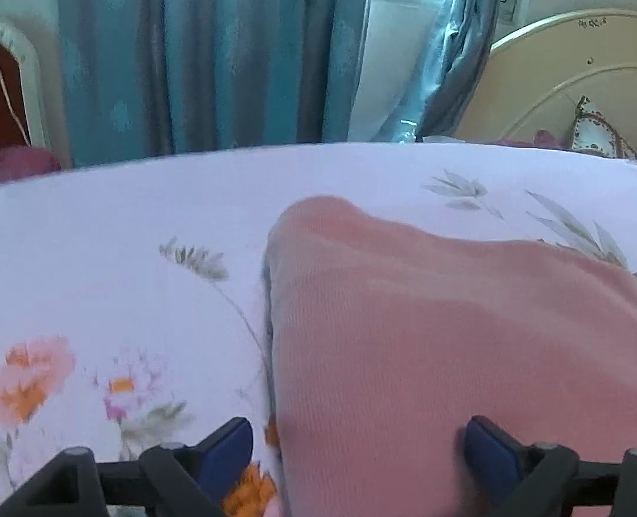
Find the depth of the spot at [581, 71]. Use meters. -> 1.196
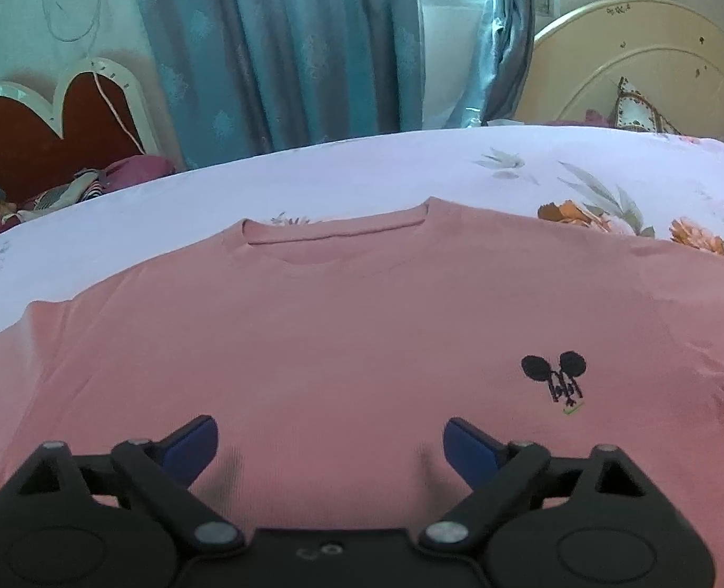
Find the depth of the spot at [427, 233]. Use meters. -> 0.321
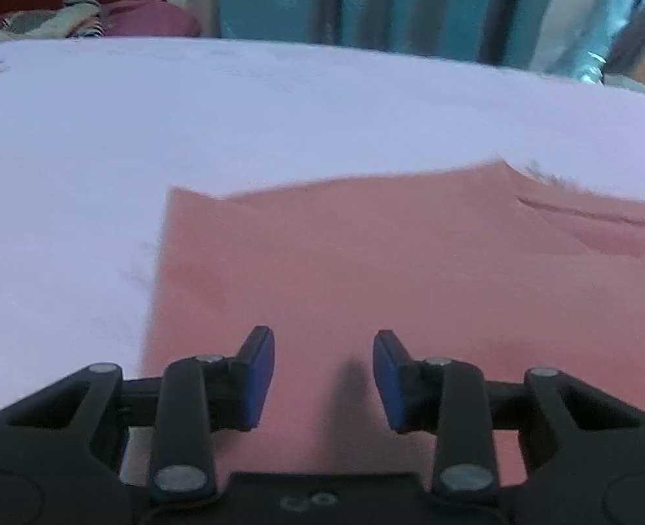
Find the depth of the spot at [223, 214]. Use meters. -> 0.239
